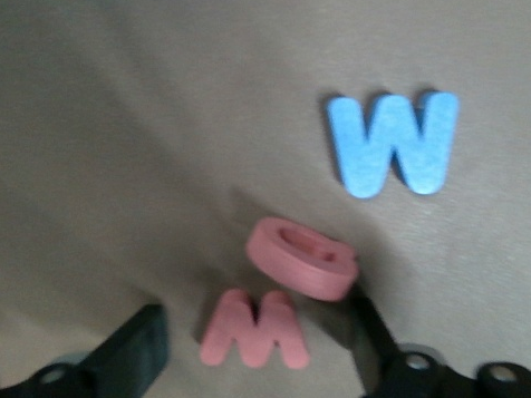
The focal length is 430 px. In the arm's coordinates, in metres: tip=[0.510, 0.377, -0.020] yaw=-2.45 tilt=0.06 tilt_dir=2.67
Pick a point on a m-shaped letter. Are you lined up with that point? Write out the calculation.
M-shaped letter: pixel (252, 328)
Where the gripper would land: (257, 311)
Error right in the image ≈ -0.001 m
Error up in the image ≈ 0.007 m (measured in the arm's xy plane; from this camera angle, the point appears below the landing spot)
Image right, in the arm's axes = (cos(yaw), sin(yaw)) = (cos(-2.45), sin(-2.45)) = (-0.770, -0.638)
Image up, in the arm's axes = (-sin(yaw), cos(yaw)) = (0.638, -0.770)
Move = error right × image right + error up × image up = -0.001 × (-0.770, -0.638) + 0.007 × (0.638, -0.770) = (0.005, -0.005) m
Goal = tip + move = (0.510, 0.377) + (0.005, -0.005) = (0.515, 0.372) m
Distance to move = √(0.005² + (-0.005)²) = 0.007 m
Lined up (within 0.02 m)? 0.007 < 0.02, so yes
